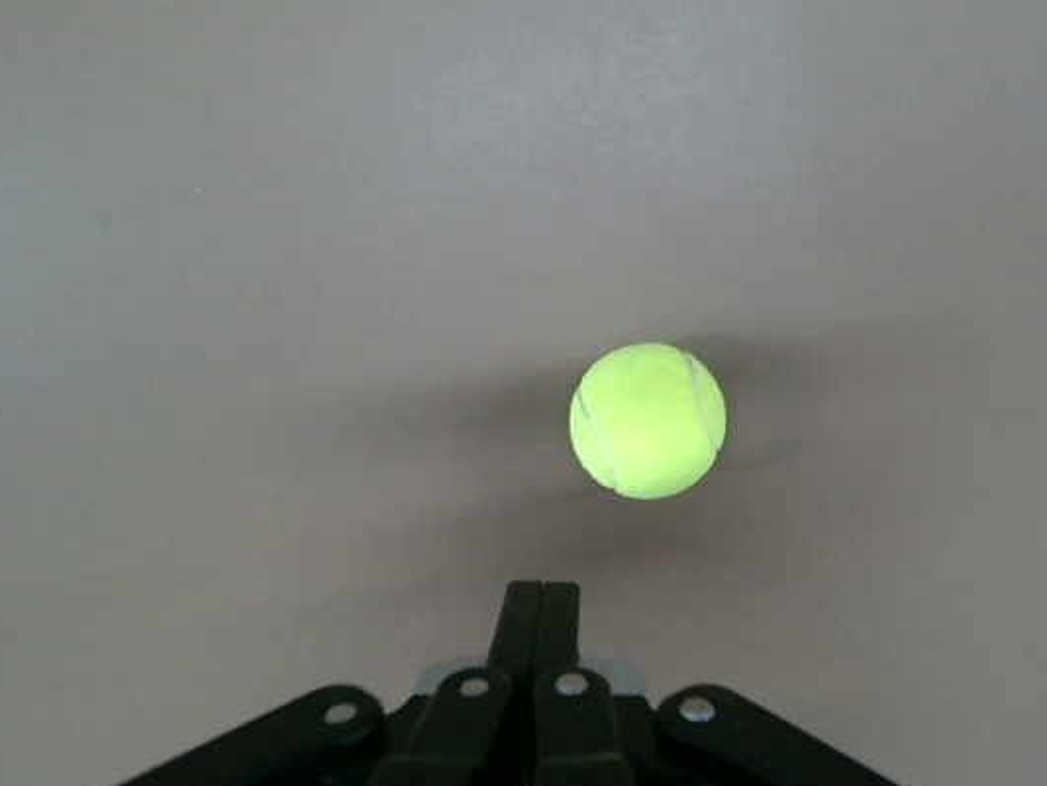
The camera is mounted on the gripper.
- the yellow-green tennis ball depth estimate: 29.4cm
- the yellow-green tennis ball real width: 6.2cm
